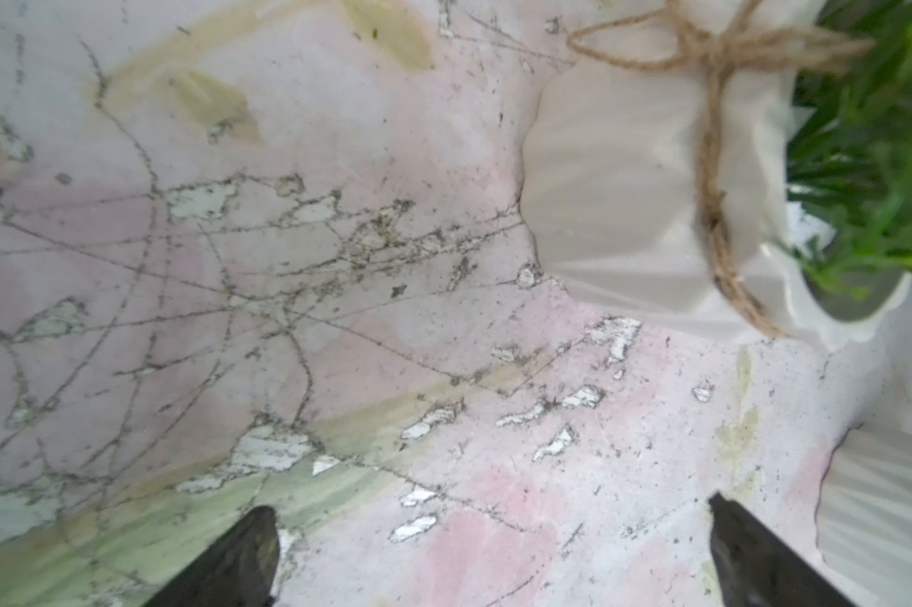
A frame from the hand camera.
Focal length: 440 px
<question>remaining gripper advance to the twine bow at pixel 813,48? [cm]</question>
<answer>Roughly 2.3 centimeters.</answer>
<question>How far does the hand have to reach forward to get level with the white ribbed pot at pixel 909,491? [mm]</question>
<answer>I'd say 99 millimeters.</answer>
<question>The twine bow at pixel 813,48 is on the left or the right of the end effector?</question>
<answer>Right, no doubt.</answer>
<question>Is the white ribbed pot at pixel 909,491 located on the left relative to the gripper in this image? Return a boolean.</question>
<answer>False</answer>
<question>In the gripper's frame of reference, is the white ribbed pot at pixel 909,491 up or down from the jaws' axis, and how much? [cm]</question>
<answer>Go 11.2 centimeters down.</answer>
